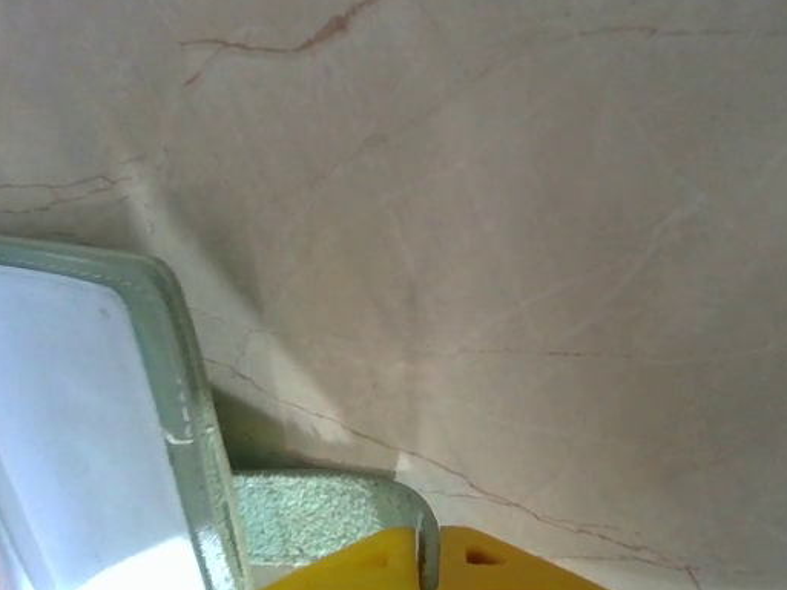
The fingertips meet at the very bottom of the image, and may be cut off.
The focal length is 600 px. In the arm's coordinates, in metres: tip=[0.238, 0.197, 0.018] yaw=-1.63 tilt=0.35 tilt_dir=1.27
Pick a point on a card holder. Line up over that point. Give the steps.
Card holder: pixel (321, 511)
Where the gripper would land: (446, 527)
Gap right in the image ≈ -0.022 m
Gap up in the image ≈ 0.000 m
Image right, in the arm's axes = (cos(yaw), sin(yaw)) = (cos(-1.63), sin(-1.63)) = (-0.059, -0.998)
Image up, in the arm's axes = (-sin(yaw), cos(yaw)) = (0.998, -0.059)
Move = gap right × image right + gap up × image up = -0.022 × (-0.059, -0.998) + 0.000 × (0.998, -0.059) = (0.001, 0.022) m
Goal = tip + move = (0.238, 0.197) + (0.001, 0.022) = (0.239, 0.219) m
Distance to move = √(0.001² + 0.022²) = 0.022 m
Lined up before moving (within 0.02 m)? 0.022 ≥ 0.02, so no
